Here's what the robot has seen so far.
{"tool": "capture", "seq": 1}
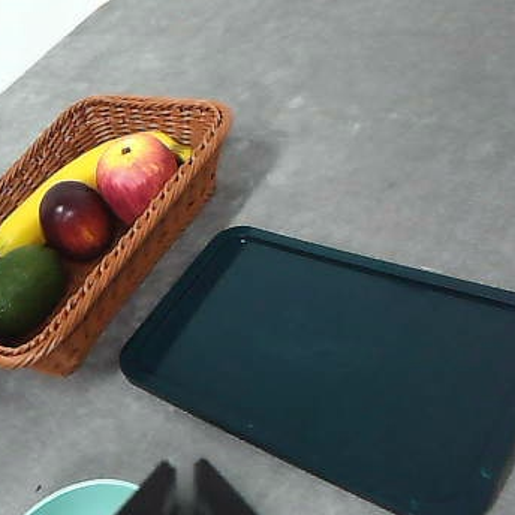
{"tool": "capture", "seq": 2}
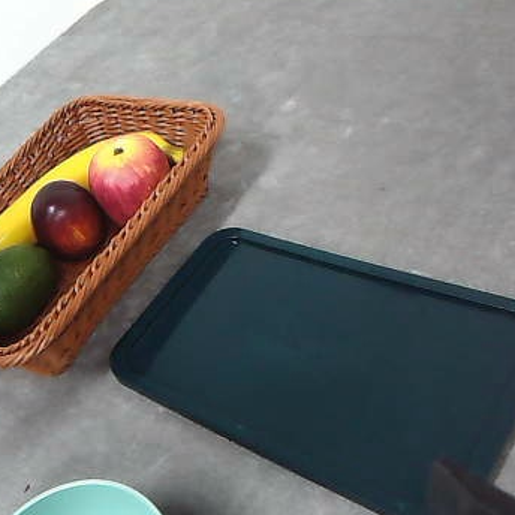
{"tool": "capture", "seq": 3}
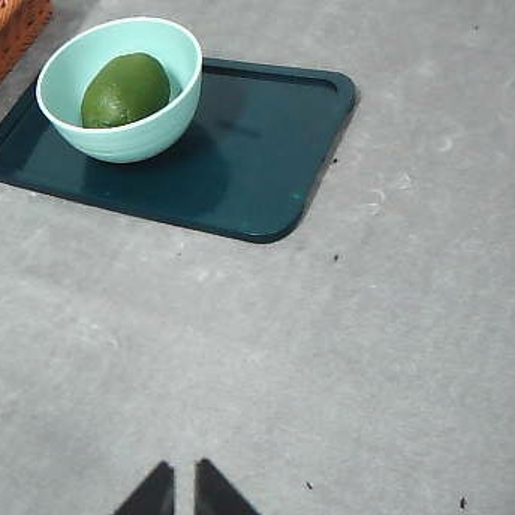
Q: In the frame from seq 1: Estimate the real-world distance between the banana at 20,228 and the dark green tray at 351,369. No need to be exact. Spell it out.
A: twelve inches
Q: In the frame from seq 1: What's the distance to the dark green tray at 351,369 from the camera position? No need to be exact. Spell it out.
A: seventeen inches
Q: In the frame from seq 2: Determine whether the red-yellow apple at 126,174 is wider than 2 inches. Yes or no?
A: yes
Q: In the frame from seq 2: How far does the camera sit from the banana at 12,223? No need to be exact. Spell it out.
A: twenty-three inches
